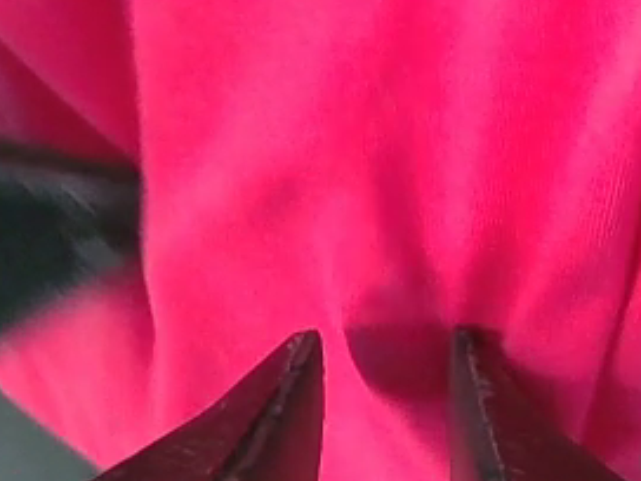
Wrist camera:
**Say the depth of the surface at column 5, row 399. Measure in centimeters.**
32.0 centimeters

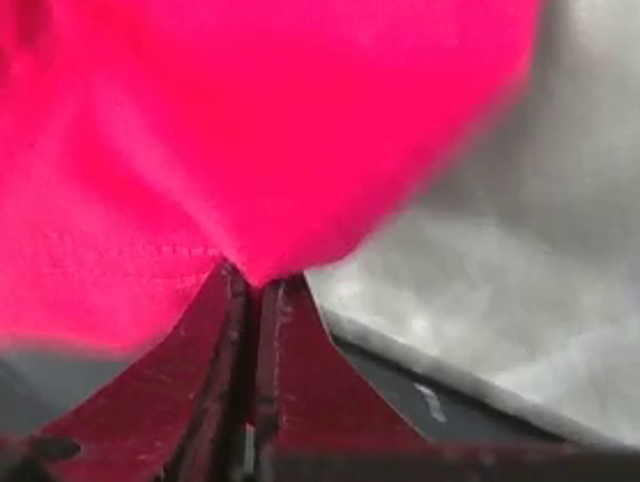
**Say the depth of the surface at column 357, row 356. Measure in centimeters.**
22.2 centimeters

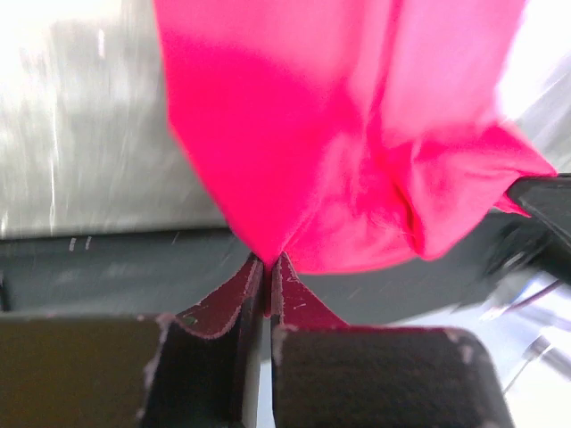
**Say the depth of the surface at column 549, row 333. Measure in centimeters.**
63.3 centimeters

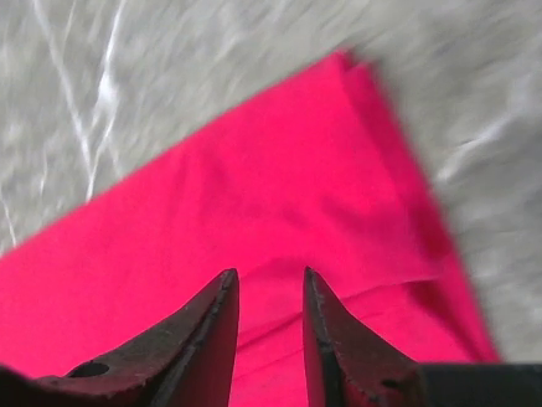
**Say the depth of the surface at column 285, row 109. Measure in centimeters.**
22.4 centimeters

